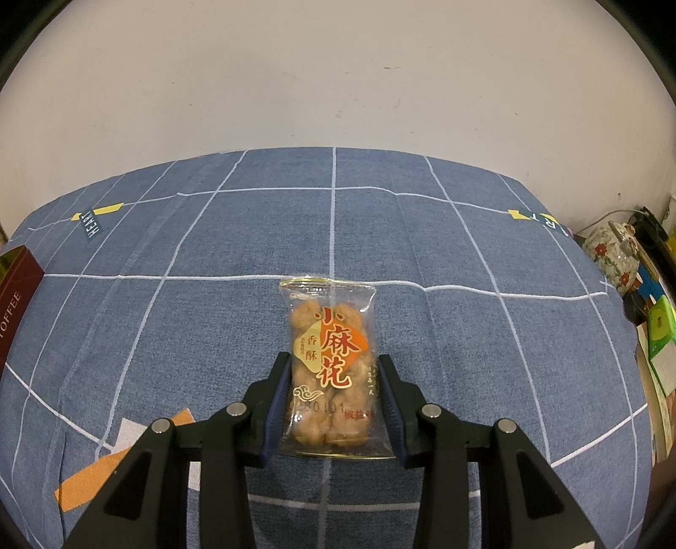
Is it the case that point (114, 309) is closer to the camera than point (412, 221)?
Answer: Yep.
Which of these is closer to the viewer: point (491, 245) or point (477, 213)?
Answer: Point (491, 245) is closer.
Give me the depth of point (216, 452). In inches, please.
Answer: I'd estimate 2.2 inches.
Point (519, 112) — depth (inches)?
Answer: The depth is 9.5 inches.
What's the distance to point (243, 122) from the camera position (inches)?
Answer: Its depth is about 11.5 inches.
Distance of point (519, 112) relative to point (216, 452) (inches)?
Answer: Looks like 18.7 inches.
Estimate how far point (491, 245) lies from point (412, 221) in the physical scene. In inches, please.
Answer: Approximately 3.0 inches.
